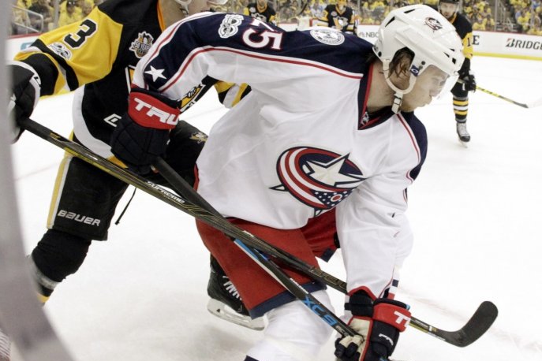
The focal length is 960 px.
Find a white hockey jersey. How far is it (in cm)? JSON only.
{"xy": [297, 134], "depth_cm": 273.1}
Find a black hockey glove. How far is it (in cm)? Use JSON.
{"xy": [371, 333], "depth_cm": 267.0}
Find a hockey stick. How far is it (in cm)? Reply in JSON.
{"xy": [253, 241], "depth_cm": 278.2}
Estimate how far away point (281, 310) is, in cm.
271.4
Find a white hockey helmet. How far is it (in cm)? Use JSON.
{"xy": [420, 42], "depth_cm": 265.4}
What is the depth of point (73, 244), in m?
3.13
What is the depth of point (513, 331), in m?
3.76
